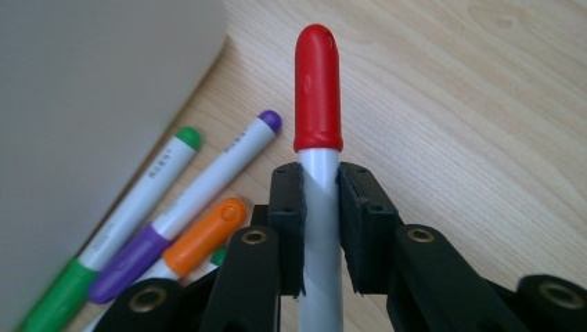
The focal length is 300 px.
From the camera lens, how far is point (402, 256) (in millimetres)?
66

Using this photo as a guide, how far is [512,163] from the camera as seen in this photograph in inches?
6.54

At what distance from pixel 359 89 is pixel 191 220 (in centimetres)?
12.2

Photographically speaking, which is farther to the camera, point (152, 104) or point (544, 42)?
point (544, 42)

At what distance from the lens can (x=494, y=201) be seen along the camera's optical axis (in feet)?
0.531

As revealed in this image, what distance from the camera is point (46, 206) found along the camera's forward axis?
4.75 inches

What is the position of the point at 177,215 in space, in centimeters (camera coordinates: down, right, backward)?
(2.5, -5.9, -15.4)

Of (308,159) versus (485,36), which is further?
(485,36)

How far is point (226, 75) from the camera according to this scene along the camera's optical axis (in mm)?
187

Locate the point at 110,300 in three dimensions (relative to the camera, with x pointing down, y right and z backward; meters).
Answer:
(0.068, -0.092, -0.150)

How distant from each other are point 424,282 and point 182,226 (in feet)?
0.424

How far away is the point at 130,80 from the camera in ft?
0.414

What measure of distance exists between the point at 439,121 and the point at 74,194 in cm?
19.0

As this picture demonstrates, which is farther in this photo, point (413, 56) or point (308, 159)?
point (413, 56)

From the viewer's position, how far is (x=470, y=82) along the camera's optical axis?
0.179 m

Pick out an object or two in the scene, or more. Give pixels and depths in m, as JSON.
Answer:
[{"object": "red-capped marker", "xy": [317, 104], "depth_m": 0.104}, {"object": "wooden table", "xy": [470, 104], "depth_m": 0.176}, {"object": "purple marker", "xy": [208, 181], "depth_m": 0.158}, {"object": "orange marker", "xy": [201, 240], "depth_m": 0.149}, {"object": "green marker", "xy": [139, 208], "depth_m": 0.156}]

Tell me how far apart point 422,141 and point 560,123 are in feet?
0.258

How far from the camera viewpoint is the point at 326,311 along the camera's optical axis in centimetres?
8.9
